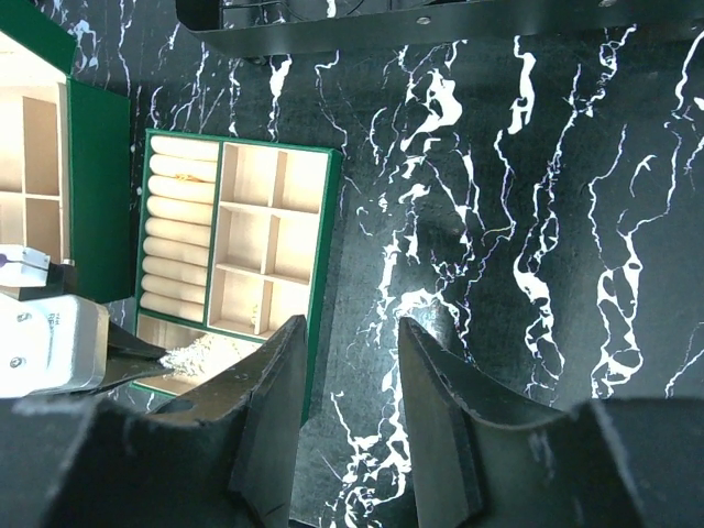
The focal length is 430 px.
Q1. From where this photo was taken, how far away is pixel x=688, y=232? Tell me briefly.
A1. Pixel x=688, y=232 sits 27.0 centimetres from the camera.

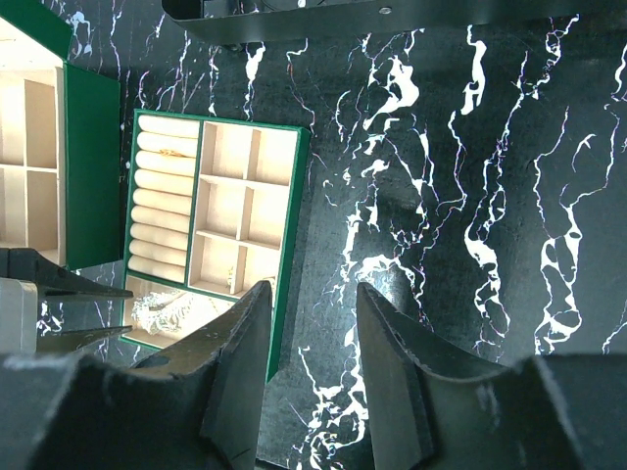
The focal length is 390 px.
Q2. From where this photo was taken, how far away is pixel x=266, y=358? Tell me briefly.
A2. Pixel x=266, y=358 sits 13.2 centimetres from the camera.

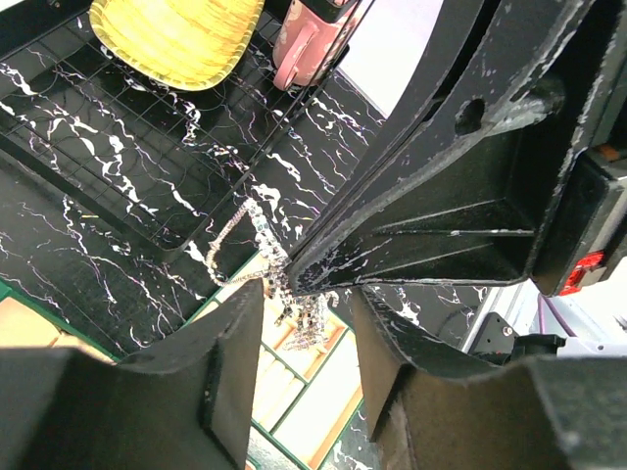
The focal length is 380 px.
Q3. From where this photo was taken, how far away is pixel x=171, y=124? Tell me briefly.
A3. Pixel x=171, y=124 sits 48.9 centimetres from the camera.

